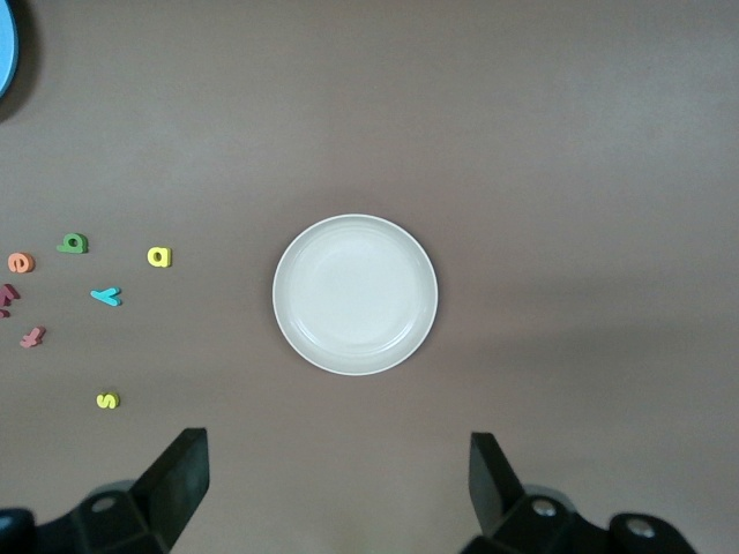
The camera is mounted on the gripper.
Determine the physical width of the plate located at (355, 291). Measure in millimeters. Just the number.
199

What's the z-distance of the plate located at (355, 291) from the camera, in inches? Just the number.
22.0

